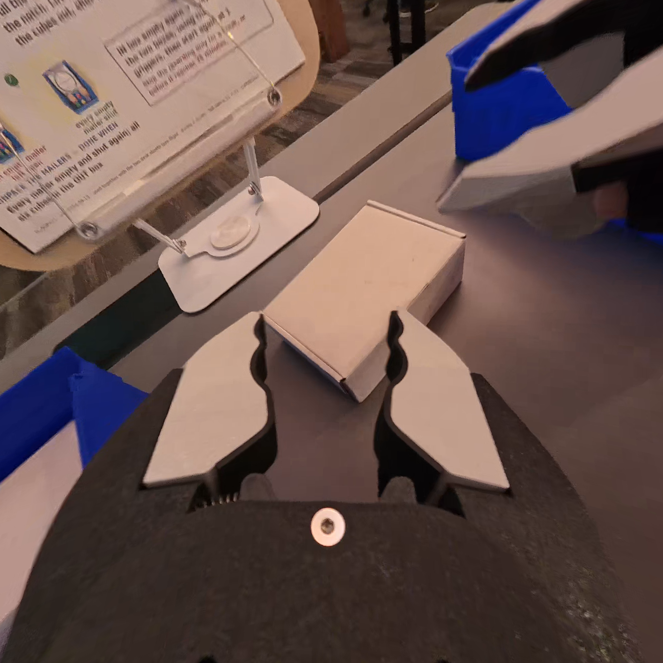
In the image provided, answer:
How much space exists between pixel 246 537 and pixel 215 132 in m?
0.296

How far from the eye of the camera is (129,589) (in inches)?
1.65

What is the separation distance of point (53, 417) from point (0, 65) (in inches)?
10.21

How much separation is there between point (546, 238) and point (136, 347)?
468mm

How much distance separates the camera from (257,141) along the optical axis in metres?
2.120

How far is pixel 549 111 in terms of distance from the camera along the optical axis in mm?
226

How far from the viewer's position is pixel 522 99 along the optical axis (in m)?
0.236

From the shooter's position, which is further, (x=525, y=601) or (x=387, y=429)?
(x=387, y=429)

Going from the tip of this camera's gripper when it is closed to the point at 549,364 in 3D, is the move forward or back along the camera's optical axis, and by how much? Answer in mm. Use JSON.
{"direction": "forward", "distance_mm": 65}

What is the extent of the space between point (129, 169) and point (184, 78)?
0.085 metres

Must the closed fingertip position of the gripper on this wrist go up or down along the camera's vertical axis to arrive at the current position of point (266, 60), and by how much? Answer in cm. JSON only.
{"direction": "up", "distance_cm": 22.5}

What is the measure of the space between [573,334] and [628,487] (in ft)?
0.337

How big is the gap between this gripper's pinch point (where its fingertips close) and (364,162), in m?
0.354

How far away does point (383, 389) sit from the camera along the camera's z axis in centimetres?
23.6

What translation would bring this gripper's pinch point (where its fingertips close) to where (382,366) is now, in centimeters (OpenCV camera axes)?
(4.3, 3.7, 8.3)

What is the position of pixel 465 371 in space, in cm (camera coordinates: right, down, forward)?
(4.4, 1.3, 9.1)

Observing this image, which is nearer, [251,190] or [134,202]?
[134,202]

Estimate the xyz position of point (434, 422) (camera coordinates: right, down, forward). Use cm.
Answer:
(2.7, 2.4, 7.4)

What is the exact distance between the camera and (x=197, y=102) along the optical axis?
0.755 ft

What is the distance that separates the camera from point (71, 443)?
0.233m

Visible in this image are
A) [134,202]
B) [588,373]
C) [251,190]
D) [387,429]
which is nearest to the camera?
[387,429]

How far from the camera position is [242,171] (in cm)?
198.2

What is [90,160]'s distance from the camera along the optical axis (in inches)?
8.53

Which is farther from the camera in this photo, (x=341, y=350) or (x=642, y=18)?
(x=341, y=350)

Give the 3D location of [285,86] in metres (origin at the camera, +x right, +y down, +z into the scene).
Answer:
(-0.042, -0.225, 0.255)

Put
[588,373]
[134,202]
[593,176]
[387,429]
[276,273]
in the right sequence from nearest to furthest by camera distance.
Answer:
1. [387,429]
2. [593,176]
3. [588,373]
4. [134,202]
5. [276,273]

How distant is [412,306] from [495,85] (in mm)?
222
